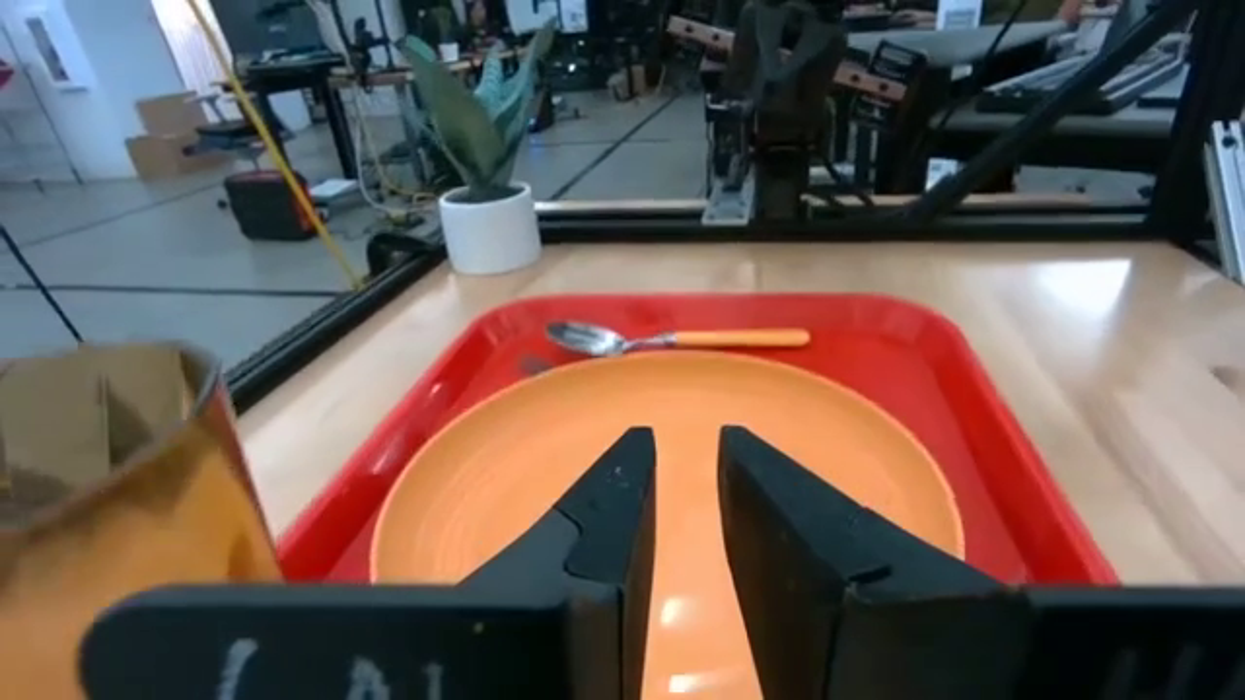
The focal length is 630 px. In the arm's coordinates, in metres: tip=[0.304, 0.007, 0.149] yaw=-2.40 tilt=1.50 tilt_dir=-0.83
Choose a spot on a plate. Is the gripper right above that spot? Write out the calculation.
Plate: pixel (498, 465)
Going straight down, the gripper lands: below the picture
Error right in the picture ≈ -0.088 m
Error up in the picture ≈ 0.190 m
Picture right, in the arm's axes = (cos(yaw), sin(yaw)) = (cos(-2.40), sin(-2.40)) = (-0.737, -0.675)
Picture up, in the arm's axes = (-sin(yaw), cos(yaw)) = (0.675, -0.737)
Move = error right × picture right + error up × picture up = -0.088 × (-0.737, -0.675) + 0.190 × (0.675, -0.737) = (0.193, -0.081) m
Goal = tip + move = (0.304, 0.007) + (0.193, -0.081) = (0.497, -0.074) m
Distance to move = √(0.193² + (-0.081)²) = 0.209 m
Lined up (within 0.02 m)? 0.209 ≥ 0.02, so no
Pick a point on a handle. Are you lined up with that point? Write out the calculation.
Handle: pixel (759, 337)
Going straight down, the gripper lands: below the picture
Error right in the picture ≈ 0.078 m
Error up in the picture ≈ 0.338 m
Picture right, in the arm's axes = (cos(yaw), sin(yaw)) = (cos(-2.40), sin(-2.40)) = (-0.737, -0.675)
Picture up, in the arm's axes = (-sin(yaw), cos(yaw)) = (0.675, -0.737)
Move = error right × picture right + error up × picture up = 0.078 × (-0.737, -0.675) + 0.338 × (0.675, -0.737) = (0.171, -0.302) m
Goal = tip + move = (0.304, 0.007) + (0.171, -0.302) = (0.475, -0.295) m
Distance to move = √(0.171² + (-0.302)²) = 0.347 m
Lined up (within 0.02 m)? 0.347 ≥ 0.02, so no
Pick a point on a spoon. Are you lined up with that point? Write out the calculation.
Spoon: pixel (586, 339)
Going straight down, the gripper lands: below the picture
Error right in the picture ≈ -0.050 m
Error up in the picture ≈ 0.344 m
Picture right, in the arm's axes = (cos(yaw), sin(yaw)) = (cos(-2.40), sin(-2.40)) = (-0.737, -0.675)
Picture up, in the arm's axes = (-sin(yaw), cos(yaw)) = (0.675, -0.737)
Move = error right × picture right + error up × picture up = -0.050 × (-0.737, -0.675) + 0.344 × (0.675, -0.737) = (0.269, -0.220) m
Goal = tip + move = (0.304, 0.007) + (0.269, -0.220) = (0.573, -0.213) m
Distance to move = √(0.269² + (-0.220)²) = 0.348 m
Lined up (within 0.02 m)? 0.348 ≥ 0.02, so no
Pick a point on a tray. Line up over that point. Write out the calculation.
Tray: pixel (888, 349)
Going straight down, the gripper lands: below the picture
Error right in the picture ≈ 0.165 m
Error up in the picture ≈ 0.318 m
Picture right, in the arm's axes = (cos(yaw), sin(yaw)) = (cos(-2.40), sin(-2.40)) = (-0.737, -0.675)
Picture up, in the arm's axes = (-sin(yaw), cos(yaw)) = (0.675, -0.737)
Move = error right × picture right + error up × picture up = 0.165 × (-0.737, -0.675) + 0.318 × (0.675, -0.737) = (0.093, -0.346) m
Goal = tip + move = (0.304, 0.007) + (0.093, -0.346) = (0.397, -0.339) m
Distance to move = √(0.093² + (-0.346)²) = 0.358 m
Lined up to begin with (within 0.02 m)? 0.358 ≥ 0.02, so no
